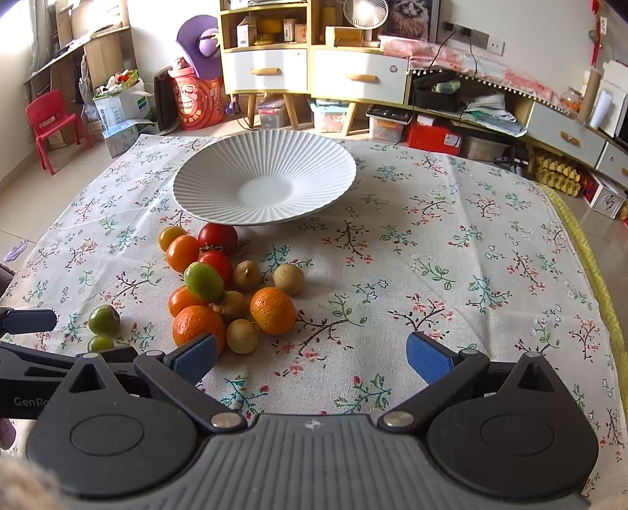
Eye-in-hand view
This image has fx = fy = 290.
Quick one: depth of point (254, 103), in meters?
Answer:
I'd say 1.170 m.
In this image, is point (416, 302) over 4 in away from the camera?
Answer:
yes
